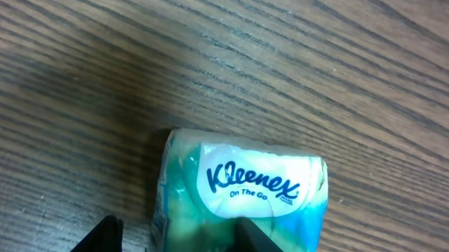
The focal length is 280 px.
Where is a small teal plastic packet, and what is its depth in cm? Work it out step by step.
Position in the image: (232, 177)
Edge pixels: (156, 205), (320, 233)
Size in the image = √((320 - 156)² + (233 - 205)²) = 166 px
True size ≈ 5.4 cm
Distance from the camera = focal length × true size / size in the image = 280 × 5.4 / 166 = 9.1 cm
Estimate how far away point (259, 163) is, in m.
0.085
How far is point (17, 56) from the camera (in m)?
0.095
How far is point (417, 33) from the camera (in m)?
0.110
